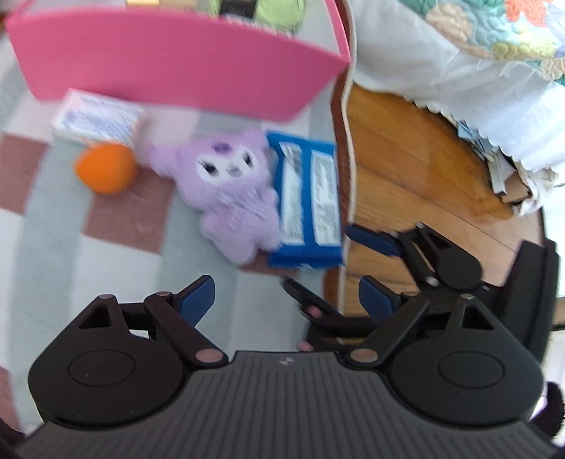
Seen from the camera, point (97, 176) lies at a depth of 6.0 inches.
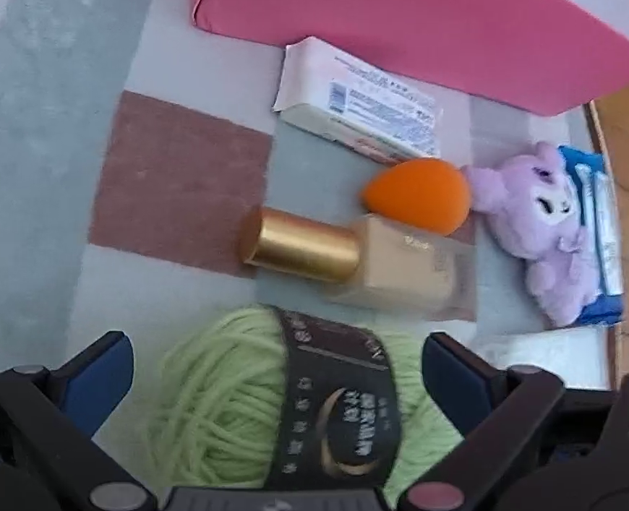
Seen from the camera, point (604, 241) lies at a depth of 14.1 inches.
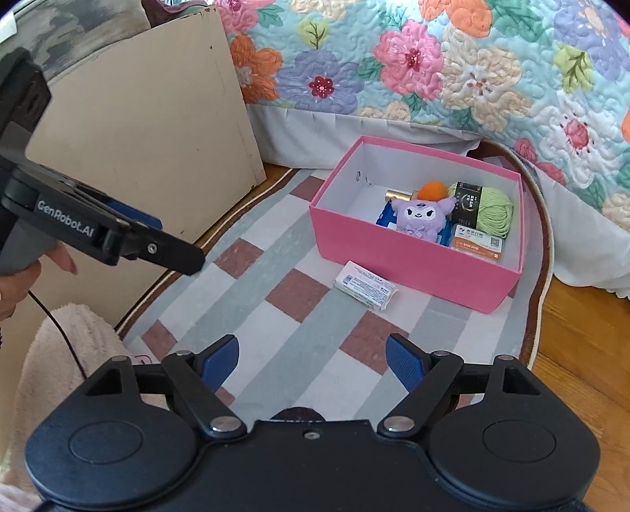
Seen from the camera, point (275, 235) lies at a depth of 19.9 inches.
